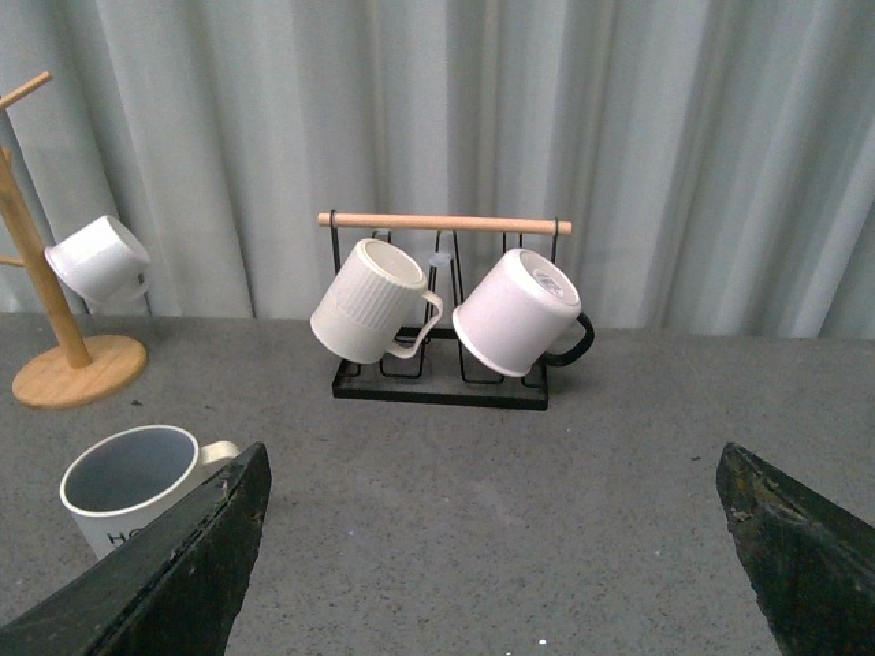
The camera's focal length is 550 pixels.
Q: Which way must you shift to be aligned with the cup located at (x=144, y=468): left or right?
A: It's left for the cup located at (x=144, y=468).
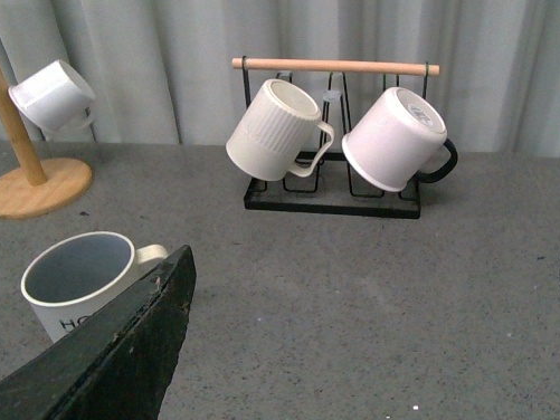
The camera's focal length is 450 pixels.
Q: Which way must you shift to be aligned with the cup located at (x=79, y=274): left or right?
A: It's left for the cup located at (x=79, y=274).
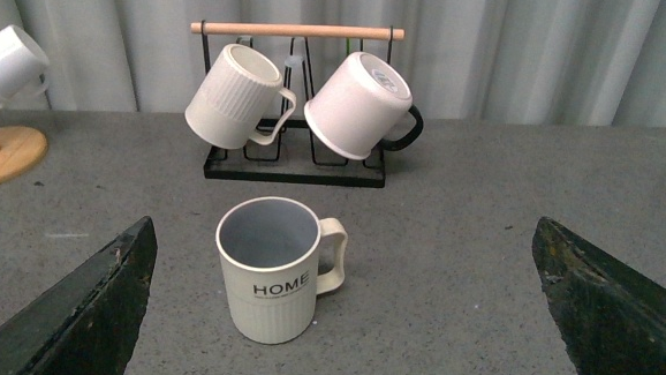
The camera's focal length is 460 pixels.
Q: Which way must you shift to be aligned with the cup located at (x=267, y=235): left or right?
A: It's left for the cup located at (x=267, y=235).
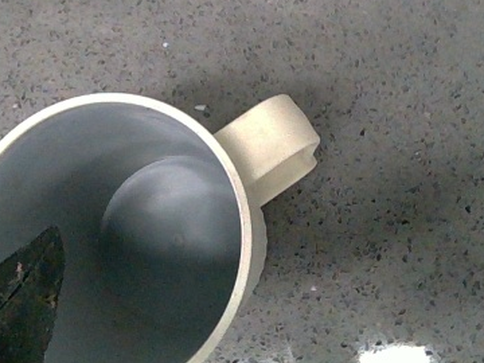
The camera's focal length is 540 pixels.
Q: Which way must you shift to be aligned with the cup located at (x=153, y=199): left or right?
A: It's left for the cup located at (x=153, y=199).
